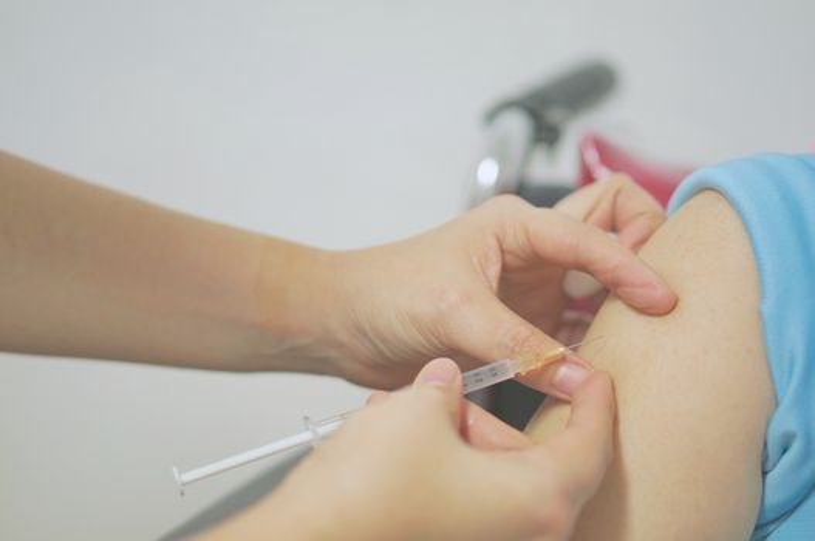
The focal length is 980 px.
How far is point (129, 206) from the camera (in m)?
0.39
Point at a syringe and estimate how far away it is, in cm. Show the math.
Pixel: (334, 422)
Endpoints: (177, 481), (594, 339)
Apparent size = √((594 - 177)² + (481 - 339)²) = 441 px
Actual size ≈ 14.5 cm
Distance from the camera = focal length · actual size / apparent size = 980 · 14.5 / 441 = 32.2 cm
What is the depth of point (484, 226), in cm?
37.6
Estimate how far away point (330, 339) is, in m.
0.41
